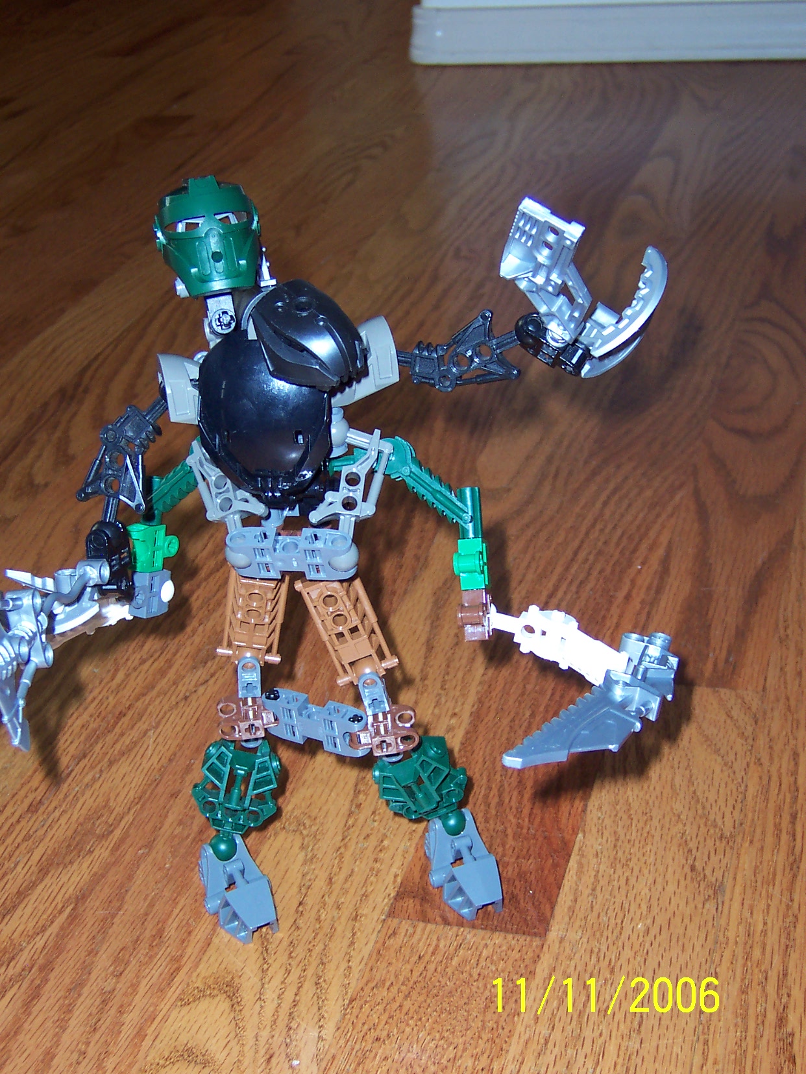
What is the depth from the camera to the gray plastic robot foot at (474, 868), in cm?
73.4
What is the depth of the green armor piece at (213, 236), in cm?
60.8
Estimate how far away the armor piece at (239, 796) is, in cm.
72.6
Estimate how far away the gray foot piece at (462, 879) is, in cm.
73.4
